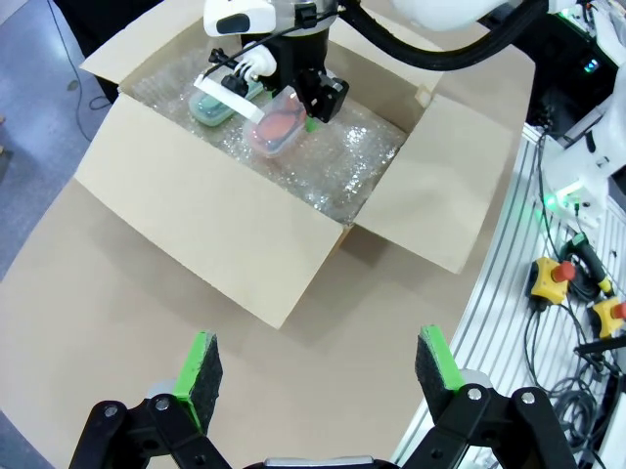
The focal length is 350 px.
[INFO] nearer of point (133, 221) and point (366, 133): Point (133, 221).
[INFO] est. distance the desk at (118, 322) to point (145, 290): 5.6cm.
[INFO] the desk at (118, 322)/point (317, 38) closer to camera: Point (317, 38).
[INFO] point (88, 382) depth: 36.8cm.
[INFO] range to point (523, 332): 62.4cm.
[INFO] estimated depth of point (145, 290): 41.9cm.
